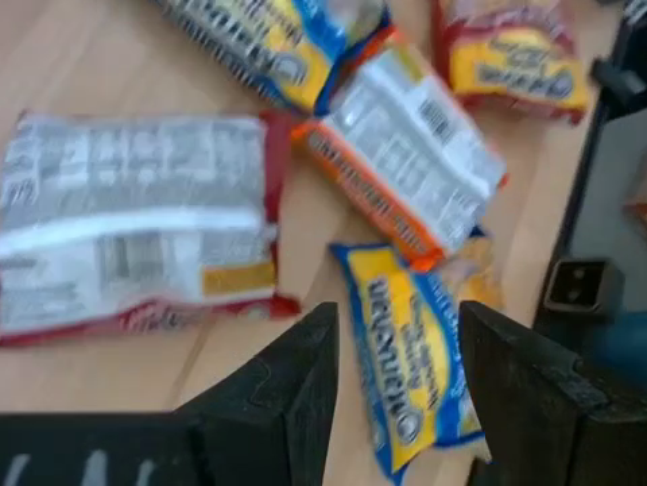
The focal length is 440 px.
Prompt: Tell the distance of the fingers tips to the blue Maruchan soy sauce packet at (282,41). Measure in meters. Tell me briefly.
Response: 0.189 m from the fingertips.

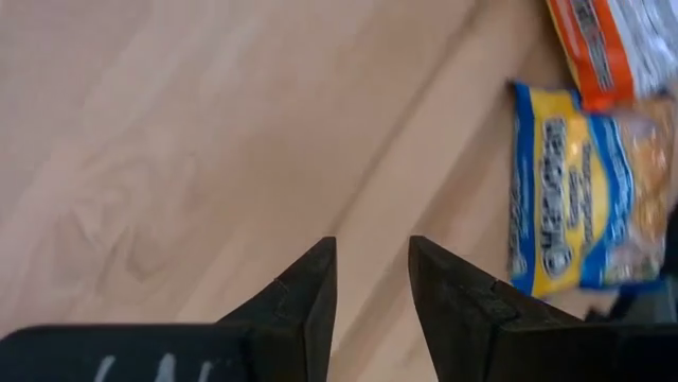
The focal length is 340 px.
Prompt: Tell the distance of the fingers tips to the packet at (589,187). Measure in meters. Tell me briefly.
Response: 0.174 m from the fingertips.

